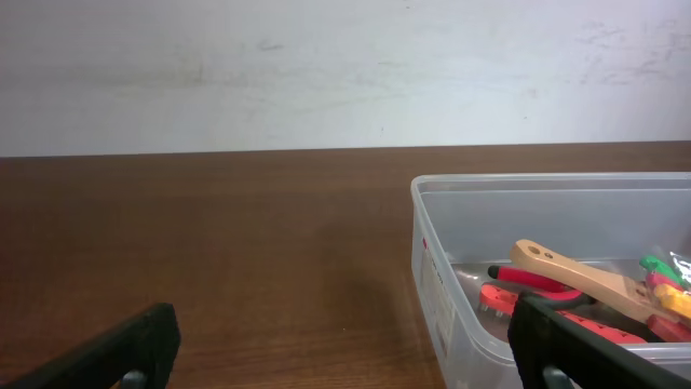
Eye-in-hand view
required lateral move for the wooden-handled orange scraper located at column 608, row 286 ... Right
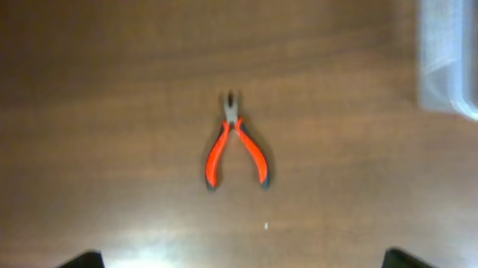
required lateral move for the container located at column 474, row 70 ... Right
